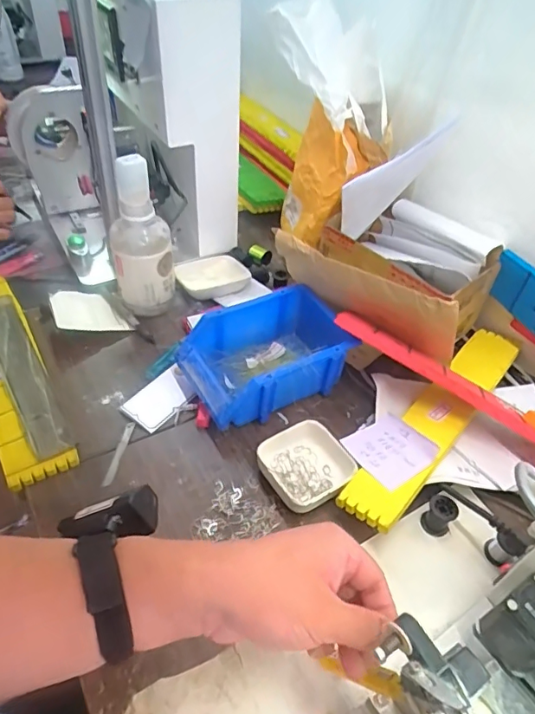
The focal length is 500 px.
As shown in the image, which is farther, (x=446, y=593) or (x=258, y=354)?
(x=258, y=354)

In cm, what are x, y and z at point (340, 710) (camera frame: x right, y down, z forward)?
(5.5, 26.5, 37.4)

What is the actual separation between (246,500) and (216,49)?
0.475 m

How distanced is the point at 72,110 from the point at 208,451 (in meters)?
0.575

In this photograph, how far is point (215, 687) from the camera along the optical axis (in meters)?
0.387

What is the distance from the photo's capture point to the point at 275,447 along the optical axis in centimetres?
52.6

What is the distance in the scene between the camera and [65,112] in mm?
753

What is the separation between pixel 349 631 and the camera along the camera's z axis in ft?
0.996

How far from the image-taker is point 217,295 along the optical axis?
0.703 meters

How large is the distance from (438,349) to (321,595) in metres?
0.323

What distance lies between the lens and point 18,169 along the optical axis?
0.981 m

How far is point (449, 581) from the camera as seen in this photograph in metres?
0.447

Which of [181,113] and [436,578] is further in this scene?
[181,113]

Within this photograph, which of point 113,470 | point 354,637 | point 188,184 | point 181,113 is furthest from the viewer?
point 188,184

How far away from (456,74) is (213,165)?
31.3 cm

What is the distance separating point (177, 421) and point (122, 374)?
11.7cm

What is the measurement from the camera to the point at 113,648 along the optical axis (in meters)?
0.305

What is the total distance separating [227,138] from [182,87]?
9.5 centimetres

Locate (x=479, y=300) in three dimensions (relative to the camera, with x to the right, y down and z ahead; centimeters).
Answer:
(25.9, -6.9, 61.0)

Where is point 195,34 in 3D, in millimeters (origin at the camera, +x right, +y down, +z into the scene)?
(-72, -321, 496)

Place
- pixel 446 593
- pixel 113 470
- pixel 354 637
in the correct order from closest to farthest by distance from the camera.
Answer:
pixel 354 637 < pixel 446 593 < pixel 113 470

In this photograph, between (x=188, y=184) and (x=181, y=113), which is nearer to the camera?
(x=181, y=113)

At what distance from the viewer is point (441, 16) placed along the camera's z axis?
0.571 metres
